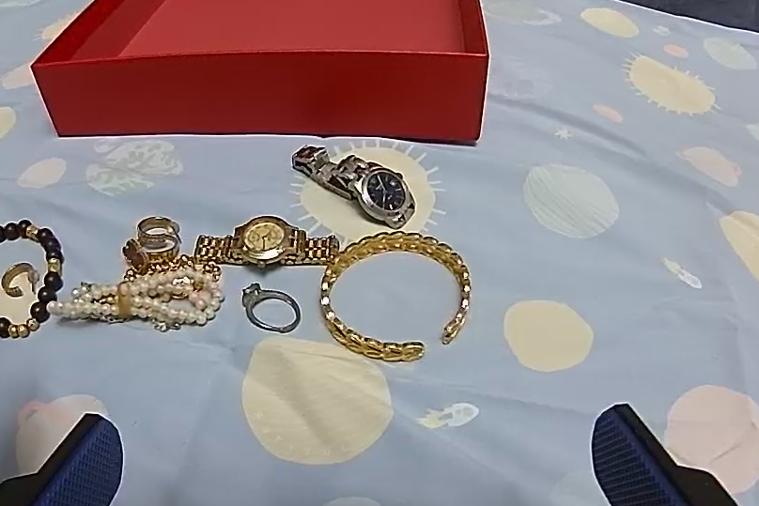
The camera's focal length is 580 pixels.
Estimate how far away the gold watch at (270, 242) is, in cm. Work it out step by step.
True span ≈ 6.0 cm
Edge pixels: (196, 242), (337, 242)
Span in the image = 337 − 196 = 141 px
Depth = focal length × true span / span in the image = 580 × 6.0 / 141 = 24.7 cm
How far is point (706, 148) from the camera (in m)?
0.284
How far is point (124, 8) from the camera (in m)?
0.362
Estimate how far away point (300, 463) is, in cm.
17.6
